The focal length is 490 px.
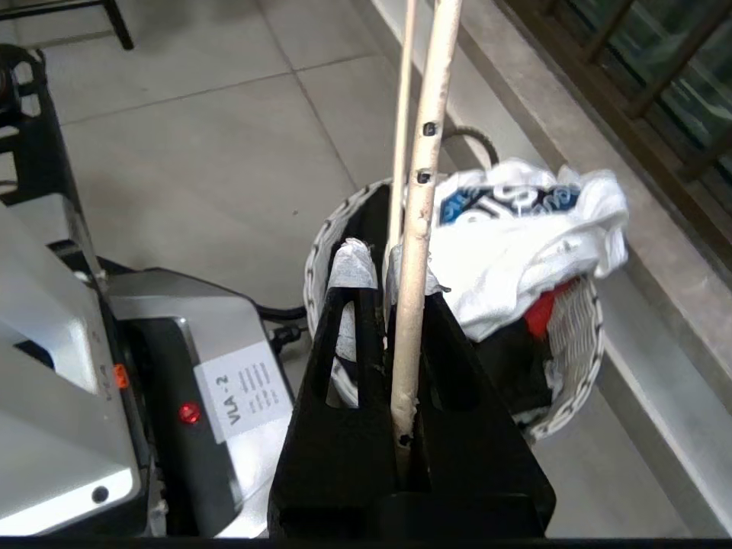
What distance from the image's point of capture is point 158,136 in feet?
3.58

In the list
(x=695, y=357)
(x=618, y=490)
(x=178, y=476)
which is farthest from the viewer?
(x=618, y=490)

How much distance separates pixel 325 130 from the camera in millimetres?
1154

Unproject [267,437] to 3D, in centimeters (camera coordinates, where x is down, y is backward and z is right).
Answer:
(19.6, -59.1, -11.9)

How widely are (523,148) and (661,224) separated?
0.27 metres

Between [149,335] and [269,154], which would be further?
[269,154]

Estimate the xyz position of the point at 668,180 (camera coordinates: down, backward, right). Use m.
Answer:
(-0.140, -0.761, 0.449)

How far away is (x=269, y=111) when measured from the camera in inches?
45.65

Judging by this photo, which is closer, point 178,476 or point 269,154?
point 178,476

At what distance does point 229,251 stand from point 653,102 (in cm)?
77.2

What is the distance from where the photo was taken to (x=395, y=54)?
4.100 feet

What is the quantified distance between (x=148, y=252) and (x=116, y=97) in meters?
0.43

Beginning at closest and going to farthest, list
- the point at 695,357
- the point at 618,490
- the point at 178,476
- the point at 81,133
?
1. the point at 178,476
2. the point at 695,357
3. the point at 618,490
4. the point at 81,133

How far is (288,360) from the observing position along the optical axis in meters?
0.89

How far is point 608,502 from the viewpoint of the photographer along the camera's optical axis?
85.0cm

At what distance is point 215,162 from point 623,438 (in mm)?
970

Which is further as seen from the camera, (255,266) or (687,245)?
(255,266)

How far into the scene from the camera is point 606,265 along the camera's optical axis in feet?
1.89

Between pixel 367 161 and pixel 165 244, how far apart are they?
0.47 m

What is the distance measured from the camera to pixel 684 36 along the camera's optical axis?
0.73 m

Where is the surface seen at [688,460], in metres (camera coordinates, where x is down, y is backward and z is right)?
(0.295, -0.807, 0.508)

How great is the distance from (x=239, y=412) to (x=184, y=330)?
131 mm

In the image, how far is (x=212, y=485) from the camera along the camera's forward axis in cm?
57.1
